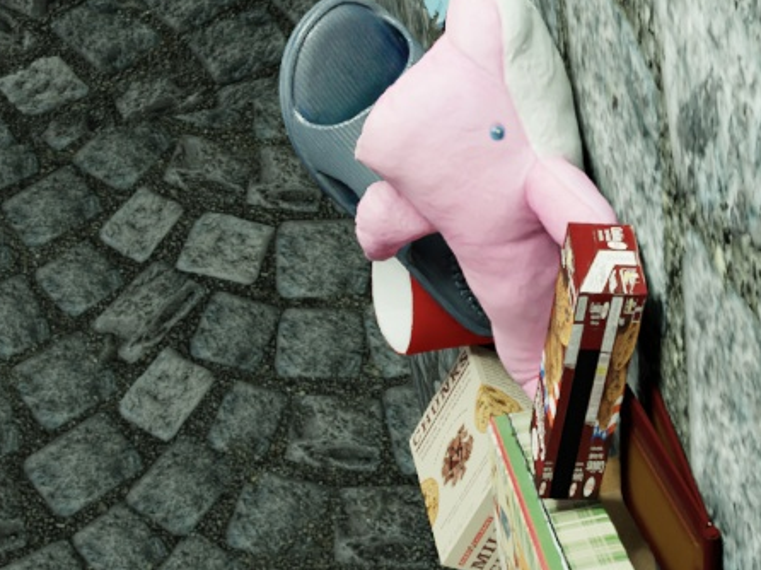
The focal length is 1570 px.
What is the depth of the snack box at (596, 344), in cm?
77.7
